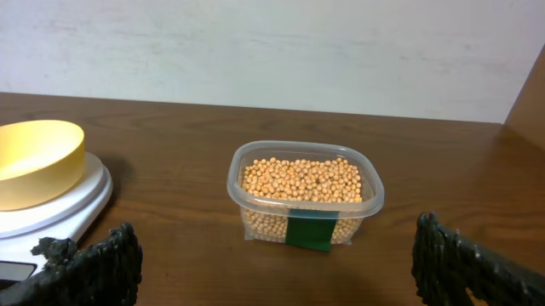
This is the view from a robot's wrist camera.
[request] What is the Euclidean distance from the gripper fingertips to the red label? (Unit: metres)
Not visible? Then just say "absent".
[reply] absent
